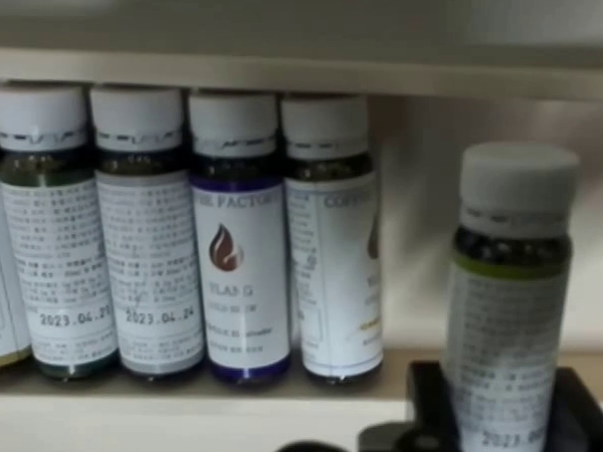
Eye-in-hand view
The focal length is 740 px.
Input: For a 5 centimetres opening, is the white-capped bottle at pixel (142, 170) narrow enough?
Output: Yes.
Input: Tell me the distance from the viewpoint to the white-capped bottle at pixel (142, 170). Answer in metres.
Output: About 0.182 metres from the camera.
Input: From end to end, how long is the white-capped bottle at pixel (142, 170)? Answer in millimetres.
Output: Roughly 78 millimetres at its longest.
